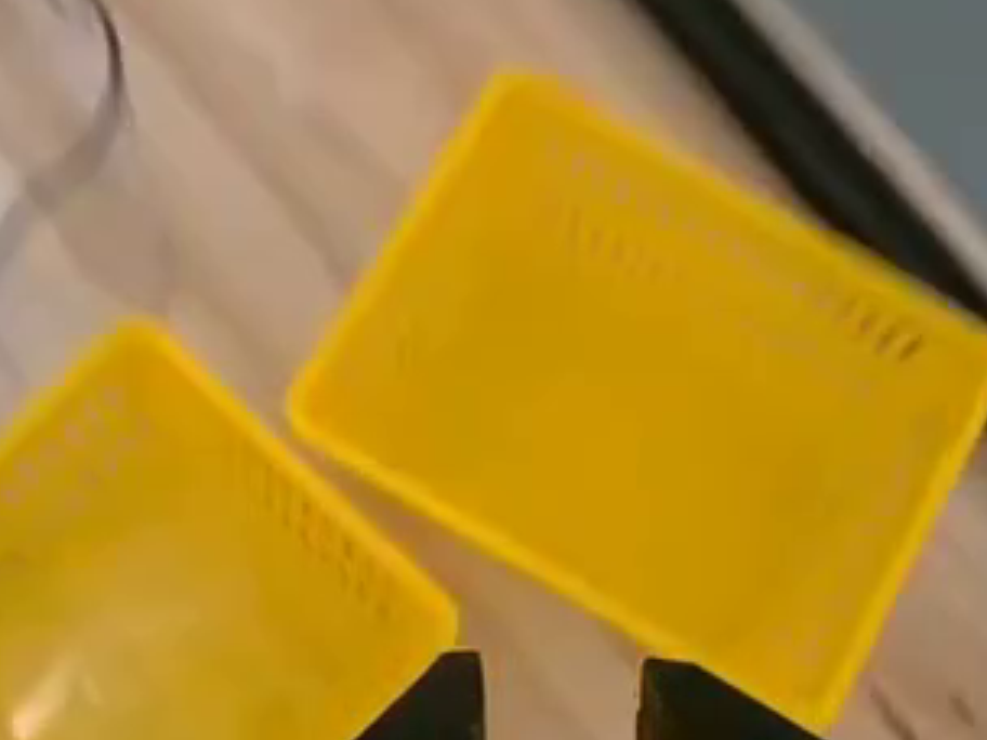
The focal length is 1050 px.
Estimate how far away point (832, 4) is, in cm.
111.2
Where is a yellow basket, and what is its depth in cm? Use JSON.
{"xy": [644, 384], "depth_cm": 32.2}
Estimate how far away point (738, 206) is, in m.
0.269
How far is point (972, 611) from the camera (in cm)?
32.3
